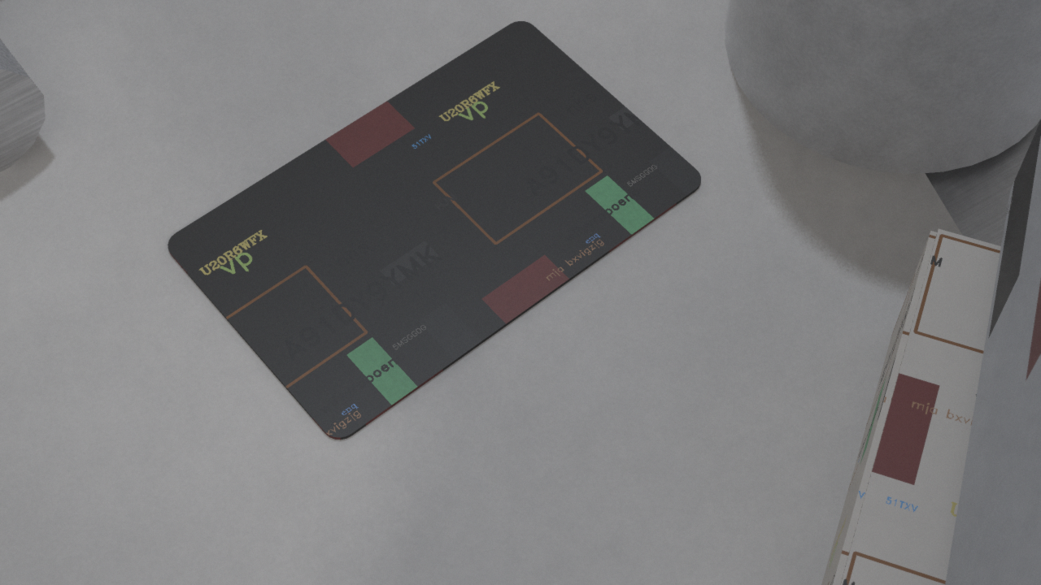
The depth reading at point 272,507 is 25.3 centimeters.
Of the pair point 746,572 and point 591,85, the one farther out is point 591,85.
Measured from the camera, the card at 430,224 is 28.3 centimeters away.
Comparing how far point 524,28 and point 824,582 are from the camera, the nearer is point 824,582.
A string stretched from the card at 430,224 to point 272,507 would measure 6.1 centimeters.
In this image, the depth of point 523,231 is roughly 28.2 centimeters.
